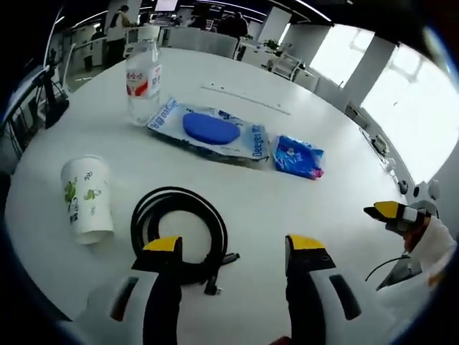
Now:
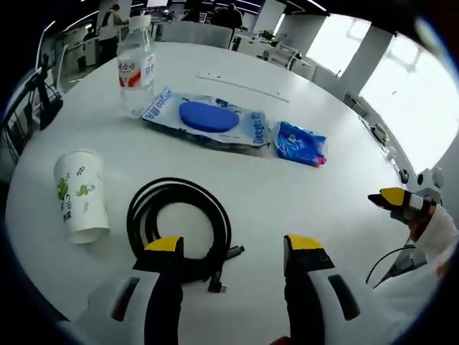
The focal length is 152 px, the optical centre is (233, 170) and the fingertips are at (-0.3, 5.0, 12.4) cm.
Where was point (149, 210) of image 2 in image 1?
[151, 216]
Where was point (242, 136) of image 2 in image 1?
[242, 149]
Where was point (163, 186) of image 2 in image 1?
[165, 194]
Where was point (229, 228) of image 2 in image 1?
[225, 236]
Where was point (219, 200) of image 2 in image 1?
[217, 209]
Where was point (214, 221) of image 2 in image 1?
[212, 228]
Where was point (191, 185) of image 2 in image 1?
[192, 195]
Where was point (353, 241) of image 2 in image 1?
[351, 252]
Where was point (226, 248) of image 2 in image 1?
[223, 255]
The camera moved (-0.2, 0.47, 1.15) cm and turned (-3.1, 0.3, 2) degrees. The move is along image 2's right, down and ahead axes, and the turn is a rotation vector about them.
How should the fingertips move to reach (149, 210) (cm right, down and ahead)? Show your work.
Same point in image 1: (151, 216)
Lens distortion: too large to triangulate
Estimated depth ≈ 14.1 cm
Right of the camera ≈ -9.1 cm
Down from the camera ≈ 4.2 cm
Offset = (right, down, depth) − fingertips = (-9.1, 4.2, 14.1) − (-0.3, 5.0, 12.4) = (-8.8, -0.8, 1.7) cm
Between the fingers? no
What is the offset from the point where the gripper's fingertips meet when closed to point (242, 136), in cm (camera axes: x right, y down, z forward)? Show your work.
Same point in image 1: (242, 149)
Lens distortion: small
Corrected for the turn = (242, 149) rotated by (3.1, -0.3, -2) degrees = (240, 140)
Shift in y = 140 − 136 = 4 px, too small to triangulate
Estimated depth ≈ 23.6 cm
Right of the camera = (x − centre x) × depth / focal length = (242 − 233) × 23.6 / 152 = 1.4 cm
Down from the camera = (y − centre y) × depth / focal length = (136 − 170) × 23.6 / 152 = -5.3 cm
Offset = (right, down, depth) − fingertips = (1.4, -5.3, 23.6) − (-0.3, 5.0, 12.4) = (1.7, -10.3, 11.2) cm
Between the fingers? no
